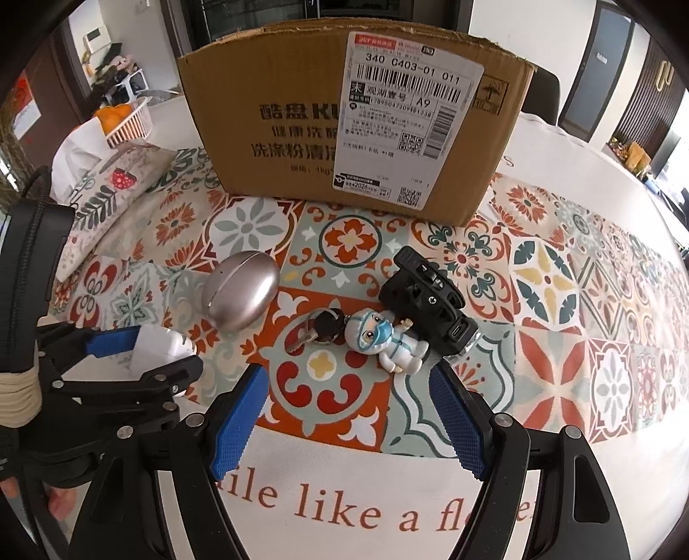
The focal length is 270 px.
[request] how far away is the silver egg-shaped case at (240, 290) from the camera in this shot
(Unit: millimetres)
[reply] ~163 mm
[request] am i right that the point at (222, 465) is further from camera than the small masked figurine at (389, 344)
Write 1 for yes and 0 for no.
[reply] 0
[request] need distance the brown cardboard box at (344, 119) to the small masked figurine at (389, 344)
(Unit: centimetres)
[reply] ~14 cm
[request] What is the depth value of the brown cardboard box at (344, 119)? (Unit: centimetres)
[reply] ~14 cm
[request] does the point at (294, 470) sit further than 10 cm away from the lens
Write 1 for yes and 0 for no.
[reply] 1
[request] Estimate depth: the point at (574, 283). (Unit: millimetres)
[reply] ~193 mm
